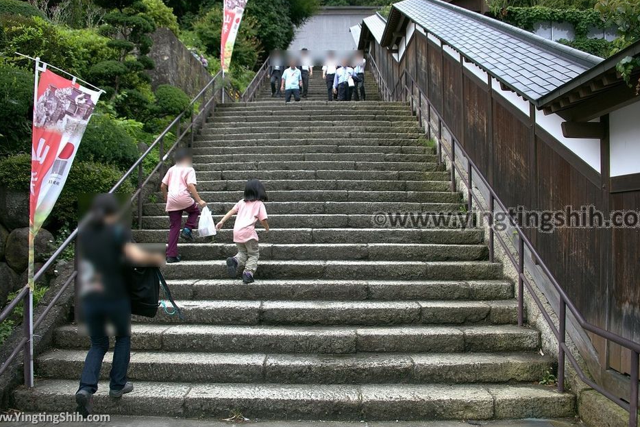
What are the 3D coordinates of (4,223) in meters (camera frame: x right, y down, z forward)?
(-4.02, 0.13, 6.37)

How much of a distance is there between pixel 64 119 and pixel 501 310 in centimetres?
480

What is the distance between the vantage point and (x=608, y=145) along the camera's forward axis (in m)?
4.38

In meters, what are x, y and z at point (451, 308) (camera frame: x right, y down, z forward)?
(1.41, 1.01, 5.44)

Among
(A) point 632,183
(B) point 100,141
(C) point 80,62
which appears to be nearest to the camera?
(A) point 632,183

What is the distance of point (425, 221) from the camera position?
7372 mm

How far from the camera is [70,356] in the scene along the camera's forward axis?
483 centimetres

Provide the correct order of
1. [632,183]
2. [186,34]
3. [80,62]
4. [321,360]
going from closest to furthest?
[632,183], [321,360], [80,62], [186,34]

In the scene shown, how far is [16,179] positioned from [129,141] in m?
2.05

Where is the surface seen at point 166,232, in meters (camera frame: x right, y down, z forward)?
(-2.15, 0.27, 7.01)

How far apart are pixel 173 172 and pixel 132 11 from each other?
6.85 metres

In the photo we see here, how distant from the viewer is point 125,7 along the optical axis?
11.2m

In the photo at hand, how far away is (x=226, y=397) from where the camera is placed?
4.33m

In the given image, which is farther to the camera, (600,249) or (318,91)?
(318,91)

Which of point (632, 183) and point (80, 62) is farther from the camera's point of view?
point (80, 62)

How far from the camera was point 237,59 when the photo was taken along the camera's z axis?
21.4 m

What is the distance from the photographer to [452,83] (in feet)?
30.1

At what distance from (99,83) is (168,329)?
6.77 metres

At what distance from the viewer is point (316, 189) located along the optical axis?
8.37m

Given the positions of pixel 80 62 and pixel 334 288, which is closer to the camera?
pixel 334 288

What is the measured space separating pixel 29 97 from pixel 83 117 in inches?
133

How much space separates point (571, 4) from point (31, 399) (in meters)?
22.3

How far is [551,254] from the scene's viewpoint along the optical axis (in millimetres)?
5492
